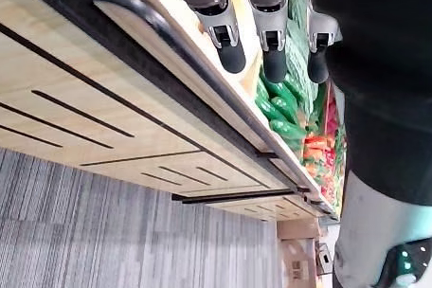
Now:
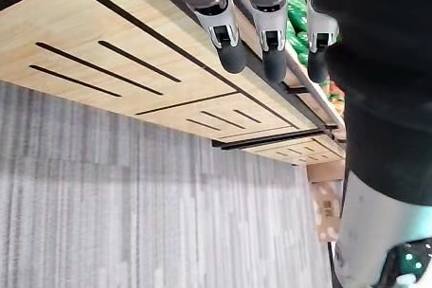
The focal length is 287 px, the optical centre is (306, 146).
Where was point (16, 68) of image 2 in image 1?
out of view
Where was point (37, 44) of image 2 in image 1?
out of view
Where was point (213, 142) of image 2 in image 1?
[173, 196]
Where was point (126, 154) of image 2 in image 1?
[62, 210]
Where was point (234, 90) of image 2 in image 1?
[197, 149]
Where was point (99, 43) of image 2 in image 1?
[33, 92]
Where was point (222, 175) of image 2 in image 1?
[178, 233]
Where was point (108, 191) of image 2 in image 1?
[29, 255]
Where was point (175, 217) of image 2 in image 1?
[112, 286]
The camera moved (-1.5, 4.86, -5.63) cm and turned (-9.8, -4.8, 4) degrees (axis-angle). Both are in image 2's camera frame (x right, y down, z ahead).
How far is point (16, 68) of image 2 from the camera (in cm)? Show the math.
Same point in image 1: out of view, so can't triangulate
Depth by eye: about 52.1 cm
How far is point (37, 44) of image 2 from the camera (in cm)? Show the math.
Same point in image 1: out of view, so can't triangulate
Depth by eye: about 45.0 cm
